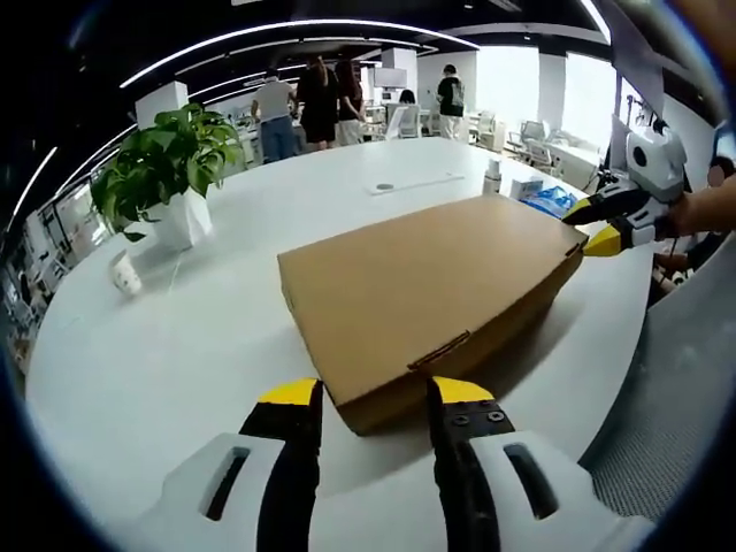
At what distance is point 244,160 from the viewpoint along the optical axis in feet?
1.491

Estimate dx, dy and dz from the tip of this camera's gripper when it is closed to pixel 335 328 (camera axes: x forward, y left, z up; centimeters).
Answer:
(0.7, 2.1, 2.0)

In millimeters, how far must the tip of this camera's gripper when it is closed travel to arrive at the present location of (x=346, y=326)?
27

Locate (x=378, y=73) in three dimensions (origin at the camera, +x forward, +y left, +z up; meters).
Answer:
(2.808, -0.027, 3.113)

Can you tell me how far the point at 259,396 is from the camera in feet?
0.636

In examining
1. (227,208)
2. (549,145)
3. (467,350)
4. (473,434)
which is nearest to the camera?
(473,434)

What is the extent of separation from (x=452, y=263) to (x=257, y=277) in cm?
28.1

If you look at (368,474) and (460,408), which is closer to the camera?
(460,408)

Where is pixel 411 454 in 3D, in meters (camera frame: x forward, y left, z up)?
(0.155, -0.027, -0.146)

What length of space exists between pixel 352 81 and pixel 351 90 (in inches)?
4.93

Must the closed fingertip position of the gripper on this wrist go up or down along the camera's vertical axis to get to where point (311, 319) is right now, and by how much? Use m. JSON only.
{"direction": "up", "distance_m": 0.024}

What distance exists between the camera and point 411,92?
2863 millimetres

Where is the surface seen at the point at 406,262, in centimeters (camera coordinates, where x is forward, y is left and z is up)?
(17.2, -2.1, 0.8)

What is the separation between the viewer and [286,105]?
202.3 centimetres

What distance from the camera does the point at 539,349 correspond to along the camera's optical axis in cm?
21.5

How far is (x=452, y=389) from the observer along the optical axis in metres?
0.094

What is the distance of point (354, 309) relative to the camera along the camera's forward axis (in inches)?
5.53

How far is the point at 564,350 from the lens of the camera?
209mm

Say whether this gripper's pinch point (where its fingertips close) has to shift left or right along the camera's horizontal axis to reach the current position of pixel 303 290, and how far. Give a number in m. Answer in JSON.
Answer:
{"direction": "left", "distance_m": 0.048}

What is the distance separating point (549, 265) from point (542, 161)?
3.885 m

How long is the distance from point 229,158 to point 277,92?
2340mm

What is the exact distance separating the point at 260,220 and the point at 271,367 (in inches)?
13.98

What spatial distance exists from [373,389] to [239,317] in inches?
9.50

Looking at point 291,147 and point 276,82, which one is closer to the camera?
point 276,82

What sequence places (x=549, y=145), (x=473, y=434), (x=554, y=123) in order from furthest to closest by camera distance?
(x=554, y=123)
(x=549, y=145)
(x=473, y=434)

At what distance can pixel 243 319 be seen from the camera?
26.8cm

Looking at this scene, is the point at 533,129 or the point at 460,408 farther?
the point at 533,129
